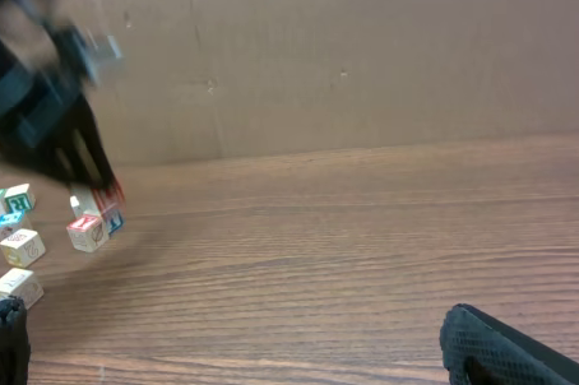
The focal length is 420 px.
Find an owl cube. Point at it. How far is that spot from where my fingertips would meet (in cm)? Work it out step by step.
Where the fingertips would meet: at (244, 323), depth ≈ 9.5 cm
Owl cube: at (23, 247), depth ≈ 45.6 cm
Forward = object depth - fingertip depth = 45.6 - 9.5 = 36.1 cm
Right of the fingertips ≈ -24.5 cm
Down from the fingertips ≈ 5.0 cm
Total distance = sqrt(forward^2 + right^2 + down^2) = sqrt(36.1^2 + (-24.5)^2 + 5.0^2) = 43.9 cm
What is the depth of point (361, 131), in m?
0.603
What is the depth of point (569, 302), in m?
0.303
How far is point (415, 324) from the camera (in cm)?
30.8
